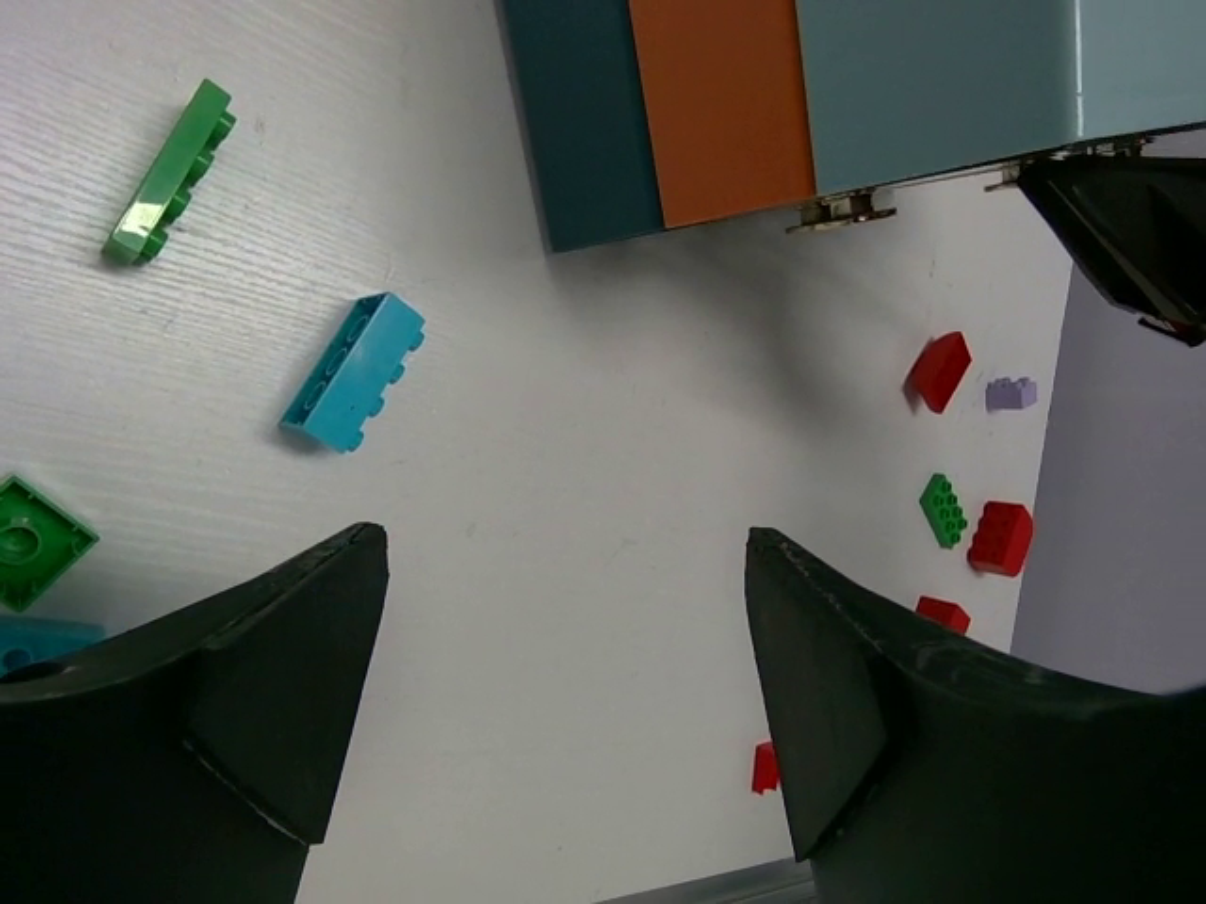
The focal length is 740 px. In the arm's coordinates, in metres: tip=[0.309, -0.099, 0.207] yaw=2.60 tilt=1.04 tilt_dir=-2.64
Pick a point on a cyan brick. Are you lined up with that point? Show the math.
Cyan brick: at (353, 370)
Where the gripper would land if lowered straight down: (269, 484)
Error right in the image ~ 0.022 m
Error up in the image ~ 0.045 m
Image right, in the arm's axes = (cos(yaw), sin(yaw)) = (cos(2.60), sin(2.60)) = (-0.857, 0.516)
Image up, in the arm's axes = (-sin(yaw), cos(yaw)) = (-0.516, -0.857)
Move = error right * image right + error up * image up = 0.022 * (-0.857, 0.516) + 0.045 * (-0.516, -0.857) = (-0.042, -0.027) m
Goal = tip + move = (0.309, -0.099) + (-0.042, -0.027) = (0.267, -0.126) m
Distance to move = sqrt((-0.042)**2 + (-0.027)**2) = 0.050 m
Lined up (within 0.02 m)? 0.050 >= 0.02, so no
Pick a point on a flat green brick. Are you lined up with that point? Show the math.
Flat green brick: at (170, 170)
Where the gripper would land if lowered straight down: (269, 484)
Error right in the image ~ -0.039 m
Error up in the image ~ 0.110 m
Image right, in the arm's axes = (cos(yaw), sin(yaw)) = (cos(2.60), sin(2.60)) = (-0.857, 0.516)
Image up, in the arm's axes = (-sin(yaw), cos(yaw)) = (-0.516, -0.857)
Move = error right * image right + error up * image up = -0.039 * (-0.857, 0.516) + 0.110 * (-0.516, -0.857) = (-0.023, -0.114) m
Goal = tip + move = (0.309, -0.099) + (-0.023, -0.114) = (0.286, -0.213) m
Distance to move = sqrt((-0.023)**2 + (-0.114)**2) = 0.116 m
Lined up (within 0.02 m)? 0.116 >= 0.02, so no
